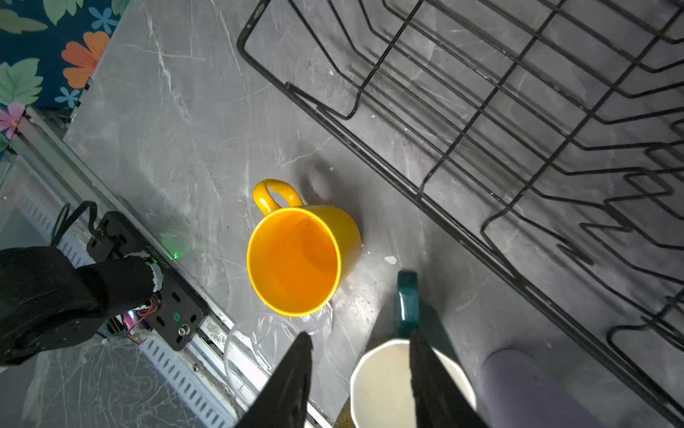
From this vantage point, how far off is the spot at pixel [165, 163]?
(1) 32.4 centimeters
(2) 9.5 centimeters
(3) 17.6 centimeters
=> 1
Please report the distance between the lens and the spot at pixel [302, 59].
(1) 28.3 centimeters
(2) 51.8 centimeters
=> 1
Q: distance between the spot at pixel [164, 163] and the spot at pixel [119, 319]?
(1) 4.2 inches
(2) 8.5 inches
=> 2
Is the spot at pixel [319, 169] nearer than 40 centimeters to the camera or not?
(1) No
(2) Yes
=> 2
